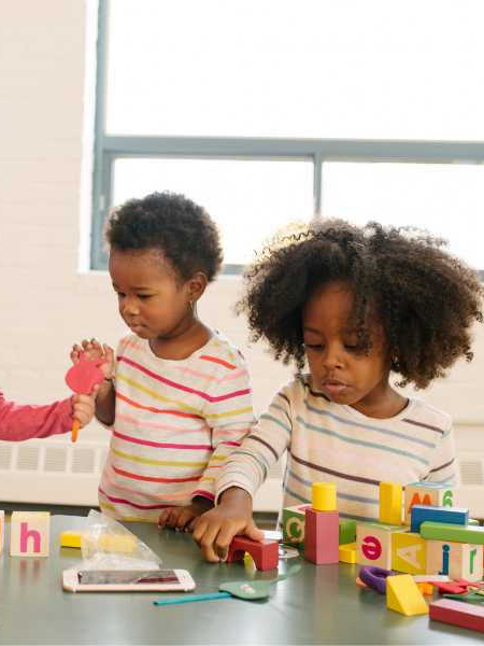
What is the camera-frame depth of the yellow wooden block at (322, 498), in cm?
118.0
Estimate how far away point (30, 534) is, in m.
1.14
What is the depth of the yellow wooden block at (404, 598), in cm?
93.3
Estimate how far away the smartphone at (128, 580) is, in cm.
99.1
